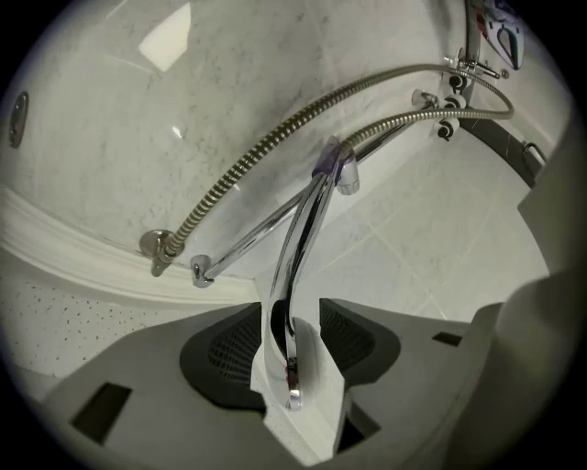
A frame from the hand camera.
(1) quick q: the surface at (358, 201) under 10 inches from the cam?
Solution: nope
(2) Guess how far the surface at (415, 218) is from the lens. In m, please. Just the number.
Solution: 0.313
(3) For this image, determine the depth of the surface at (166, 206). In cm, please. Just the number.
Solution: 15.1
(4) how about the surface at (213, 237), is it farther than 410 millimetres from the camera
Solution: nope
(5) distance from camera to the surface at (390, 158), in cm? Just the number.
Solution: 31.9
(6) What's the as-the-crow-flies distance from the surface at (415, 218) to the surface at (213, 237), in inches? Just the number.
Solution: 19.9
